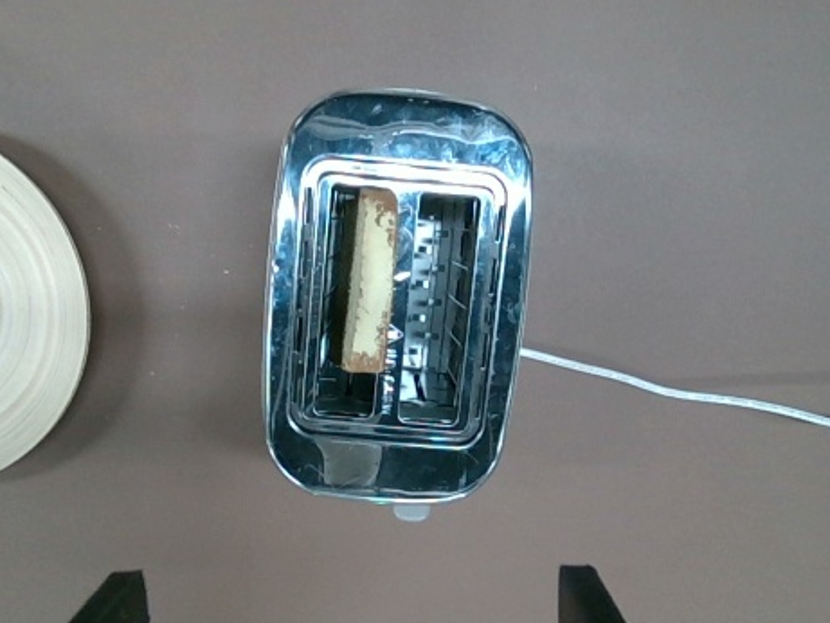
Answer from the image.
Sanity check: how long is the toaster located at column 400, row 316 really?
24.6 cm
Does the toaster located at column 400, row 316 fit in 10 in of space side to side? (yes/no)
yes
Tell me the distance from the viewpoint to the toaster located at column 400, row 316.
42.0 cm
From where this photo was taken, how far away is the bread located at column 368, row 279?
40.1 cm
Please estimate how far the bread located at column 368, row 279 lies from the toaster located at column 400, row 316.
3.4 cm
